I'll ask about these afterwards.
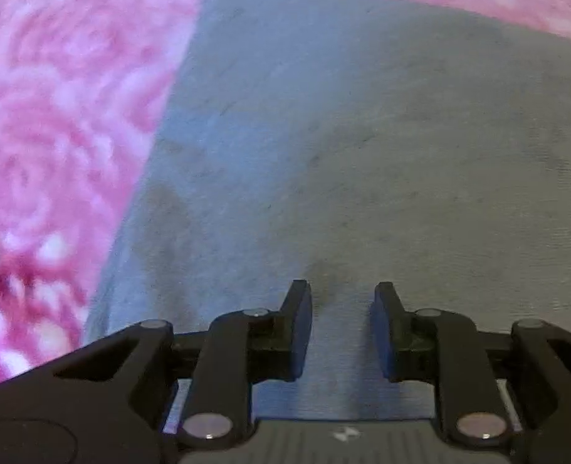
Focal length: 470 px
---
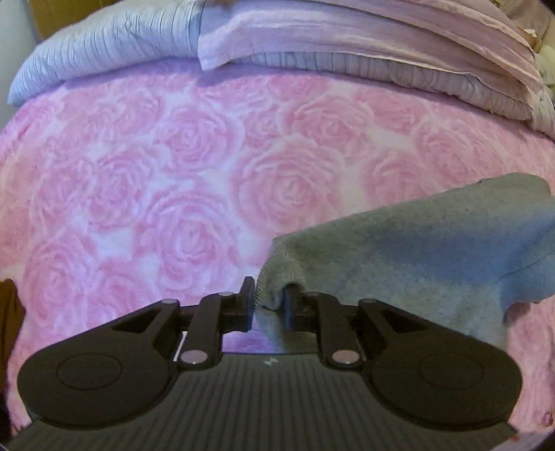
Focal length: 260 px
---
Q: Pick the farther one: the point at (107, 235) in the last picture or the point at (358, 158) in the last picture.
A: the point at (358, 158) in the last picture
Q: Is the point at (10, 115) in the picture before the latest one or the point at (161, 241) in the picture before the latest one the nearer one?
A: the point at (161, 241) in the picture before the latest one
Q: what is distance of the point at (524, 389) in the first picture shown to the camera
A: about 7.8 centimetres
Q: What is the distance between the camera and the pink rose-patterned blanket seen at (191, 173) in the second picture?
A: about 28.4 centimetres
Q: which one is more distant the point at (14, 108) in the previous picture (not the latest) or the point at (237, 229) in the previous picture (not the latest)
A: the point at (14, 108) in the previous picture (not the latest)
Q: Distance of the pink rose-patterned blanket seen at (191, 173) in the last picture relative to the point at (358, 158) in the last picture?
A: about 20.4 centimetres
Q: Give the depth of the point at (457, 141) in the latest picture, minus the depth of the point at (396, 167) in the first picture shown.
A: 14.4 centimetres
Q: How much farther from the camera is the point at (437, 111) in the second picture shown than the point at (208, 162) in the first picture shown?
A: 17.4 centimetres
